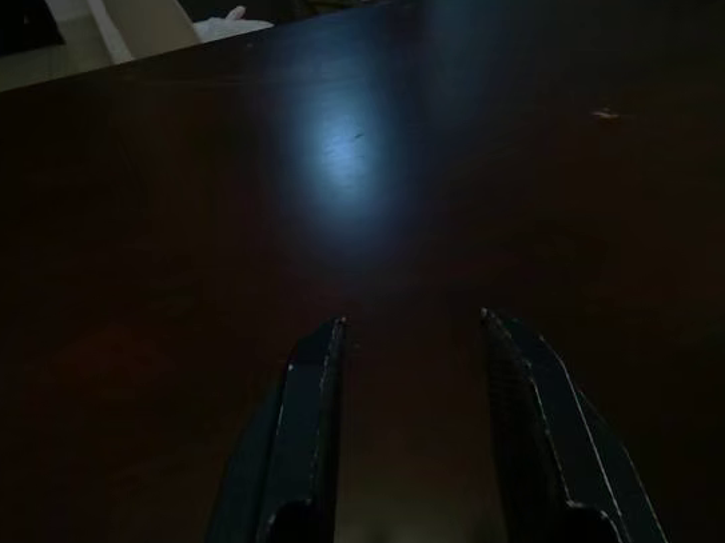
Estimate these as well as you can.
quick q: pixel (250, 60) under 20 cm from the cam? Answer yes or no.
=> no
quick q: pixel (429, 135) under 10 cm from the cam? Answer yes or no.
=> no
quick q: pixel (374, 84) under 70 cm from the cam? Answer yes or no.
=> yes
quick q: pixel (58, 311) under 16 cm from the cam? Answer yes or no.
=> no
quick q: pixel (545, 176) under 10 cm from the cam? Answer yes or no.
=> no
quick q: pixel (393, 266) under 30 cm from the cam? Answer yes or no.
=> yes
